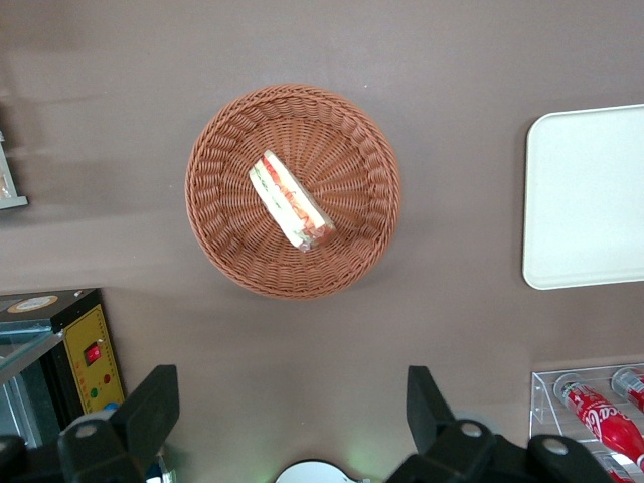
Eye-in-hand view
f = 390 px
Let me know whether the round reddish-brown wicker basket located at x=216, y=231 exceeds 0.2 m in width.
Yes
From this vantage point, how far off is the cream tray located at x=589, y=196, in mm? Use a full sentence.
The cream tray located at x=589, y=196 has a depth from the camera of 582 mm.
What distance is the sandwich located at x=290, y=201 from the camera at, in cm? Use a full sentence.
The estimated depth of the sandwich located at x=290, y=201 from the camera is 49 cm.
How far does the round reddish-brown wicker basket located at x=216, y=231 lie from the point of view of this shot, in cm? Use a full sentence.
From the viewpoint of this photo, the round reddish-brown wicker basket located at x=216, y=231 is 56 cm away.
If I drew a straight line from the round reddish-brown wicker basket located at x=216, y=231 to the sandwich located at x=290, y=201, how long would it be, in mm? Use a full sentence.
The distance from the round reddish-brown wicker basket located at x=216, y=231 to the sandwich located at x=290, y=201 is 140 mm.
